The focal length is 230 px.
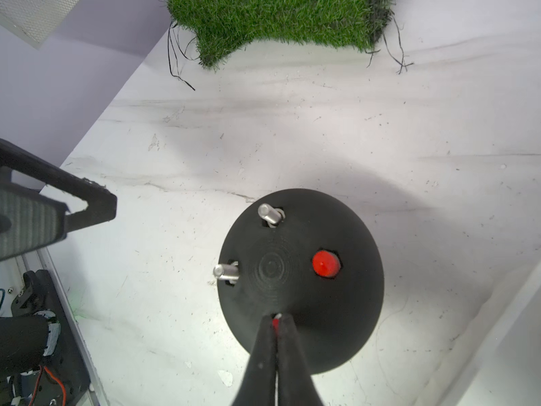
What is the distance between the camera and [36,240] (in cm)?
9.2

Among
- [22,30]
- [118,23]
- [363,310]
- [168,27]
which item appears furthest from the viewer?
[168,27]

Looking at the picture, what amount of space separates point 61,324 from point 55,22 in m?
0.370

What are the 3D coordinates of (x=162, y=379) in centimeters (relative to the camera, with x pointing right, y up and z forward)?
(-11.6, -17.8, 25.2)

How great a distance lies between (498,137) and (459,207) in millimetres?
73

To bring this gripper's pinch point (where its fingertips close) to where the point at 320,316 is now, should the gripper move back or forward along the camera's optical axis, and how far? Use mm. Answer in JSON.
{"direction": "forward", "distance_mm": 20}

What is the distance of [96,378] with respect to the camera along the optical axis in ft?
0.929

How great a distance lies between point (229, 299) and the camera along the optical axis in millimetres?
135

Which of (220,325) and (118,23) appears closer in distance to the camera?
(220,325)

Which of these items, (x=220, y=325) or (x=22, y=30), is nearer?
(x=220, y=325)

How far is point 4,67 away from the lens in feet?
1.231

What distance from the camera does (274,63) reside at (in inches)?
12.88

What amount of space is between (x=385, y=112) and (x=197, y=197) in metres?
0.249

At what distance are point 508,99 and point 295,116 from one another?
0.692 feet

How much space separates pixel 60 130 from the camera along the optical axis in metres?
0.460

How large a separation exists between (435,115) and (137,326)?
405 millimetres

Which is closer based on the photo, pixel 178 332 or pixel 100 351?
pixel 178 332

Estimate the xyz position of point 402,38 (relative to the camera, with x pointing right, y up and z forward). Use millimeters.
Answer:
(159, 184, 267)

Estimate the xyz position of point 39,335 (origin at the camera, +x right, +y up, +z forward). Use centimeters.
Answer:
(-29.0, -15.5, 29.4)

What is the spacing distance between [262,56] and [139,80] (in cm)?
25.7

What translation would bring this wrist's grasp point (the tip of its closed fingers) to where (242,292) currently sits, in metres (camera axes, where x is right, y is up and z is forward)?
(-0.017, 0.003, 0.031)

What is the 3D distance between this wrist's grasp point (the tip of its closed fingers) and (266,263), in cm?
3.4

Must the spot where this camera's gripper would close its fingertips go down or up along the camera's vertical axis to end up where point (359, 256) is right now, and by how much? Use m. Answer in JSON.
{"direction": "up", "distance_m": 0.020}

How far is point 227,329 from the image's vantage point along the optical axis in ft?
0.798

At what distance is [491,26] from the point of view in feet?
0.771

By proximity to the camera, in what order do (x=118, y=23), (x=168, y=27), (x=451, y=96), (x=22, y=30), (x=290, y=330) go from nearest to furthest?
(x=290, y=330)
(x=451, y=96)
(x=22, y=30)
(x=118, y=23)
(x=168, y=27)

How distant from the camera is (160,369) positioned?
256 millimetres
